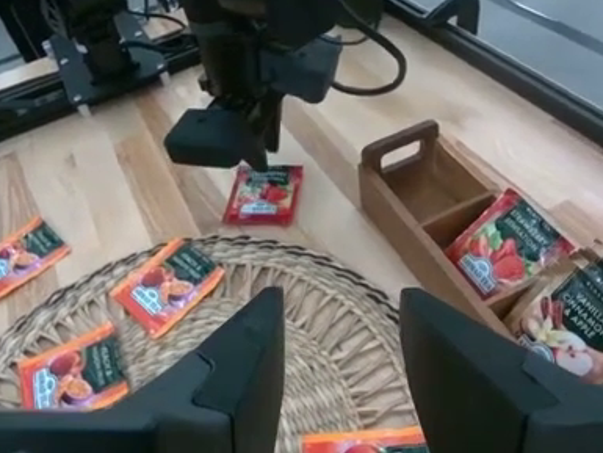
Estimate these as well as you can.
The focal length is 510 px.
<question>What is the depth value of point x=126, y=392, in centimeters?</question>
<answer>35.5 centimeters</answer>
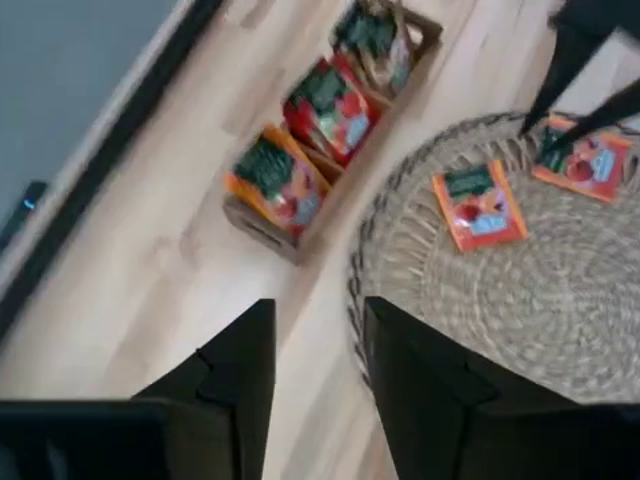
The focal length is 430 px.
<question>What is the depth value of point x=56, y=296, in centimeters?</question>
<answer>36.7 centimeters</answer>
